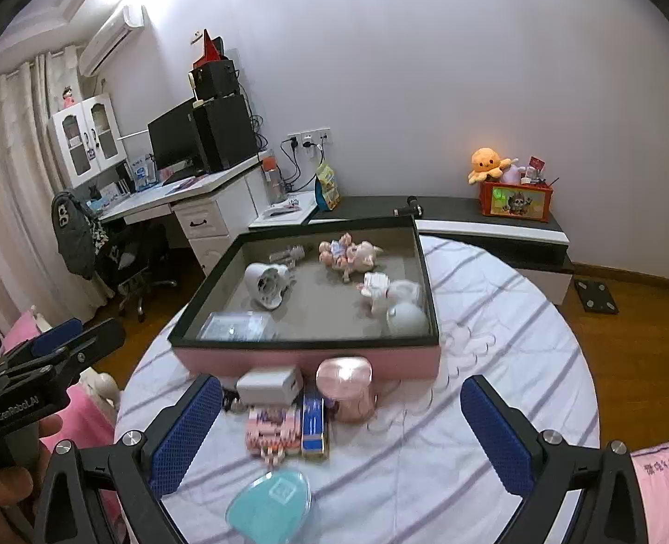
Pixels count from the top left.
which nearer the spot at pixel (253, 507) or the spot at pixel (149, 434): the spot at pixel (149, 434)
less depth (the spot at pixel (287, 174) vs the spot at pixel (532, 113)): the spot at pixel (532, 113)
depth to the spot at pixel (363, 392): 0.199 m
the spot at pixel (363, 392) → the spot at pixel (287, 174) length: 1.497 m
lens-to-spot at pixel (327, 188) distance: 1.343 m
